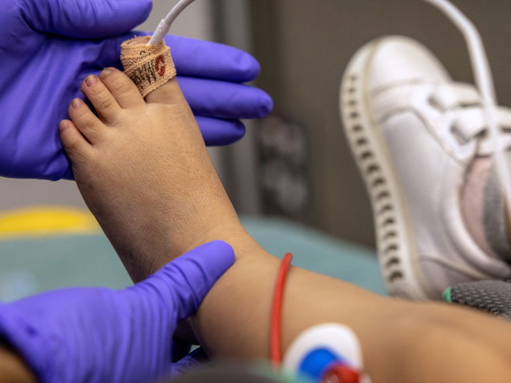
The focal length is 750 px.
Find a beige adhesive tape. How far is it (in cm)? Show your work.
Location: (147, 64)
Endpoints: (126, 40), (165, 83)
Size in pixels = sqrt((165 - 126)^2 + (83 - 40)^2) = 58 px
Physical size: about 2.4 cm
Distance from the camera = focal length * physical size / size in pixels = 750 * 2.4 / 58 = 31.0 cm
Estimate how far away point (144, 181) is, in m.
0.289
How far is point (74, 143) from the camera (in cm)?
29.7
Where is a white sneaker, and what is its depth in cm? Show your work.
Location: (419, 162)
Endpoints: (395, 36), (439, 298)
Size in pixels = sqrt((439 - 395)^2 + (298 - 36)^2) = 266 px
Physical size: about 15.0 cm
Distance from the camera = focal length * physical size / size in pixels = 750 * 15.0 / 266 = 42.3 cm
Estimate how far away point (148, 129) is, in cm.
29.9
